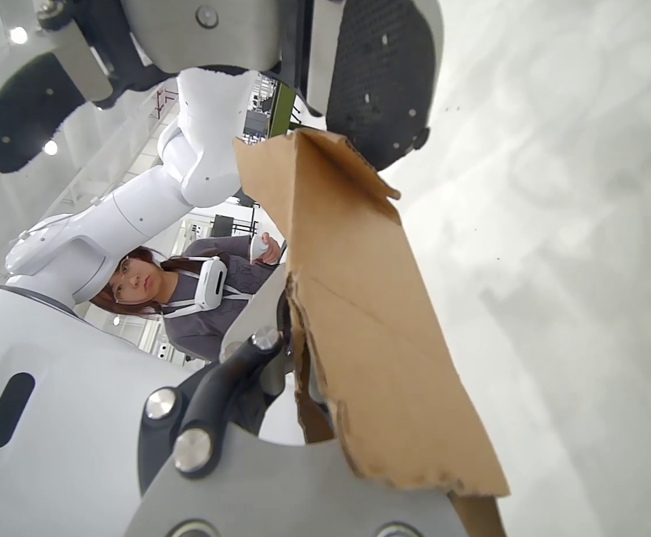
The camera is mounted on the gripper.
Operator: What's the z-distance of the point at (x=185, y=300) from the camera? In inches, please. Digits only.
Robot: 33.8
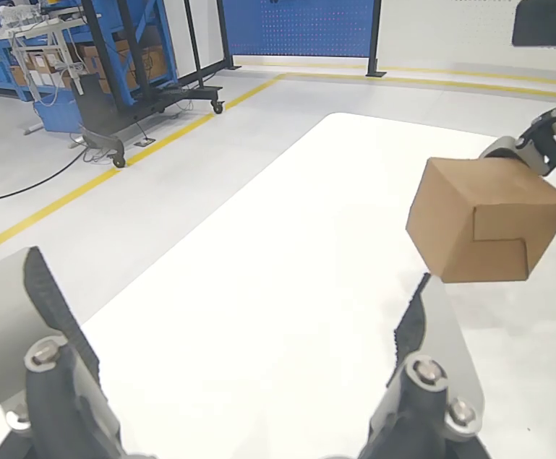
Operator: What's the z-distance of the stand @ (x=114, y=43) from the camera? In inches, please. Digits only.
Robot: 95.5
